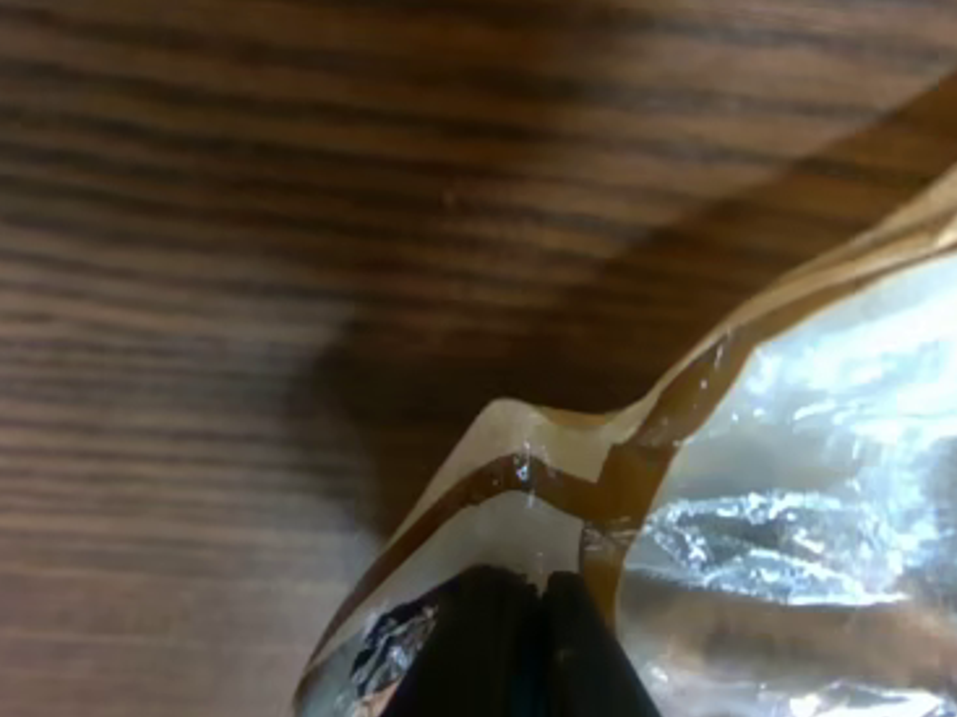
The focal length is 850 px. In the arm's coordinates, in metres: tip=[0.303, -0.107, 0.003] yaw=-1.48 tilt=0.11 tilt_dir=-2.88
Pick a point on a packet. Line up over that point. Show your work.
Packet: pixel (953, 530)
Where the gripper would land: (515, 533)
Offset right in the image ≈ 0.054 m
Offset up in the image ≈ 0.002 m
Image right, in the arm's axes = (cos(yaw), sin(yaw)) = (cos(-1.48), sin(-1.48)) = (0.091, -0.996)
Image up, in the arm's axes = (-sin(yaw), cos(yaw)) = (0.996, 0.091)
Move = offset right × image right + offset up × image up = 0.054 × (0.091, -0.996) + 0.002 × (0.996, 0.091) = (0.007, -0.054) m
New position = tip + move = (0.303, -0.107) + (0.007, -0.054) = (0.310, -0.161) m
Distance to move = √(0.007² + (-0.054)²) = 0.054 m
Lined up already (within 0.02 m)? 0.054 ≥ 0.02, so no
